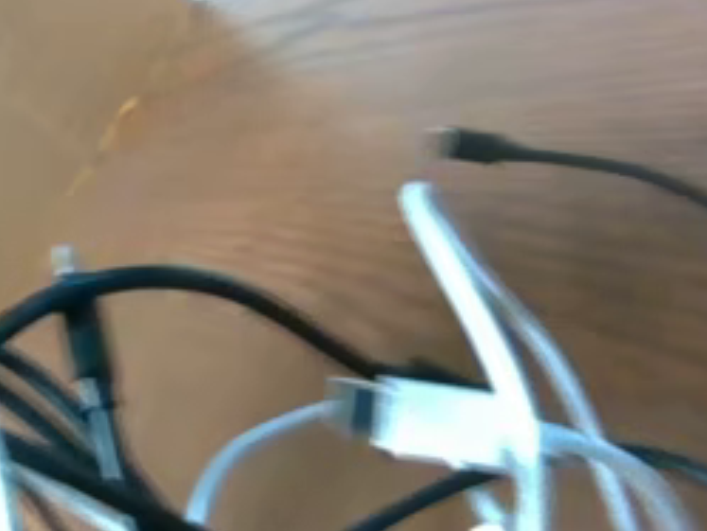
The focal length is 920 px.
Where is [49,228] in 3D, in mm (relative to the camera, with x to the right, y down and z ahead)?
(-311, -40, 917)

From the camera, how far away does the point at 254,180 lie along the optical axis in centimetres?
65.1

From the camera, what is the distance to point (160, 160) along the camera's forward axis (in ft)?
2.666

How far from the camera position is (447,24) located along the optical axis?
58.3 cm

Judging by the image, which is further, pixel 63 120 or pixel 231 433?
pixel 63 120

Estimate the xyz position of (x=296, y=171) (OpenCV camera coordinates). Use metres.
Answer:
(-0.039, -0.060, 0.609)

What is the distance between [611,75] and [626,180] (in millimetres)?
69

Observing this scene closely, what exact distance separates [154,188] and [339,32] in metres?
0.207

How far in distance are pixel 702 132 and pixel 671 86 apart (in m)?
0.034

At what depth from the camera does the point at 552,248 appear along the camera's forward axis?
40.5 centimetres

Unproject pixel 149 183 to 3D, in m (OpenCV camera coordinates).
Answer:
(-0.180, -0.073, 0.804)

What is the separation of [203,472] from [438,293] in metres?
0.157

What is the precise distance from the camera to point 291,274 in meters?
0.540

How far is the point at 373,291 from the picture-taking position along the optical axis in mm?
474

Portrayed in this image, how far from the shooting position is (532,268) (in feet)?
1.332

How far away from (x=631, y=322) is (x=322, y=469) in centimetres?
14.5

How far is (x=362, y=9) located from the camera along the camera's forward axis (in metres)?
0.685

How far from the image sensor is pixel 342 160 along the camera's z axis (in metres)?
0.575

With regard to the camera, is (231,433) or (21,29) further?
(21,29)

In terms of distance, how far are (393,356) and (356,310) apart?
46 millimetres
